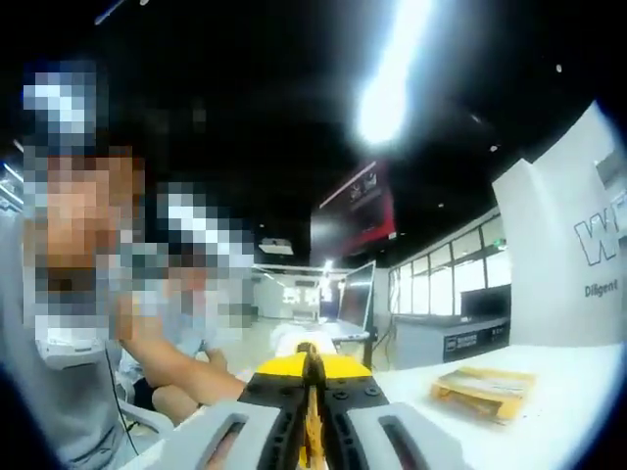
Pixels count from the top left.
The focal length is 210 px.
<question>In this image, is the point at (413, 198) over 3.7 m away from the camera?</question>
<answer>no</answer>
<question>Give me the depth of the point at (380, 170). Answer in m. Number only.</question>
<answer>0.63</answer>
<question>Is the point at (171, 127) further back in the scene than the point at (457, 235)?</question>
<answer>no</answer>
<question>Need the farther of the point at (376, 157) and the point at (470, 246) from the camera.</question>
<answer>point at (470, 246)</answer>
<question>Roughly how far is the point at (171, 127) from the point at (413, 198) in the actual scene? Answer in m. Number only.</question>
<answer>3.29</answer>
